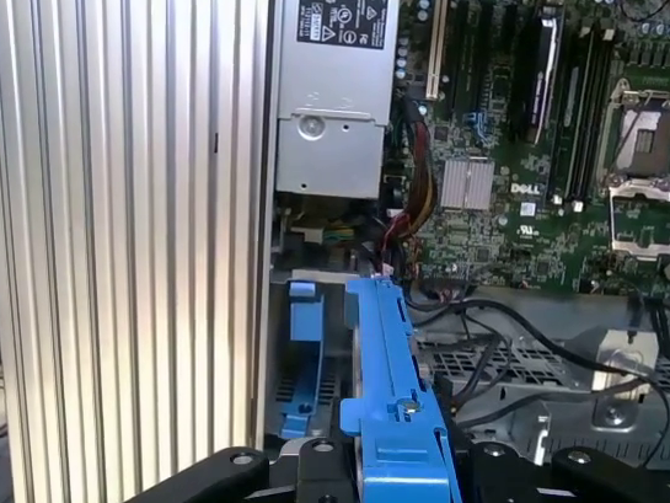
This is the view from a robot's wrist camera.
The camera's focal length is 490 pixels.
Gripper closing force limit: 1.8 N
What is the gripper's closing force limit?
1.8 N
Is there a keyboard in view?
No, there is no keyboard in view.
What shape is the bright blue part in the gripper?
Long and narrow, roughly rectangular
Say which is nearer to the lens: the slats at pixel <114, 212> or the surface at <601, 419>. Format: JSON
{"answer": "surface at <601, 419>"}
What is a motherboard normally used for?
It connects a computer's main components so they can work together.
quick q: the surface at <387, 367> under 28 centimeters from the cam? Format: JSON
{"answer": true}
